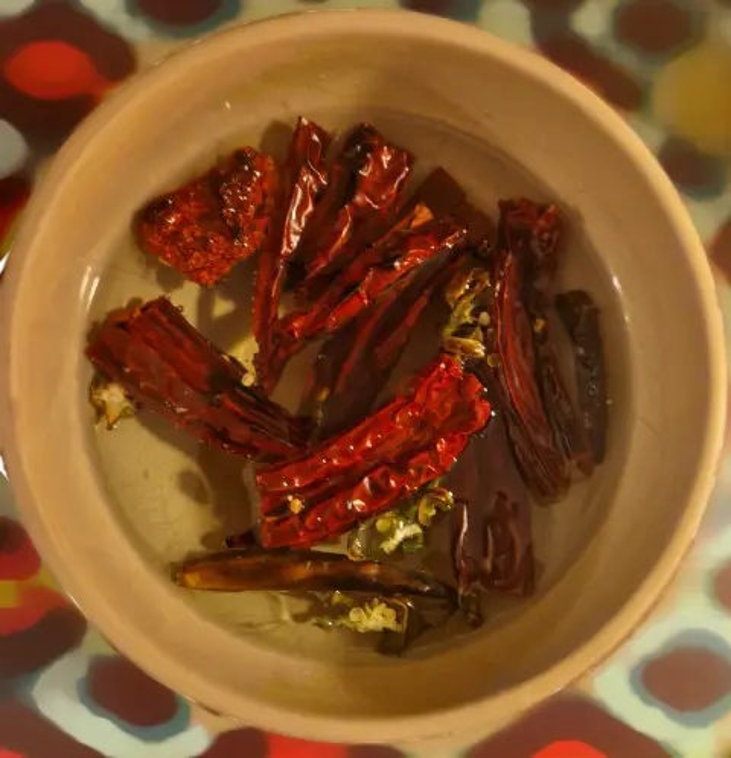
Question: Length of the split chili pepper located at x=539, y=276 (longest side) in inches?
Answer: 2.3 inches

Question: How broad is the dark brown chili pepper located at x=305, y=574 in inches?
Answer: 0.3 inches

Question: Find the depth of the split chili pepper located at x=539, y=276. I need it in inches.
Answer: 10.9 inches

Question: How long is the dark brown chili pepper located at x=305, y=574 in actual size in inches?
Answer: 2.2 inches

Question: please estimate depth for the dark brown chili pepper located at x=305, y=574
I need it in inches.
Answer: 10.8 inches

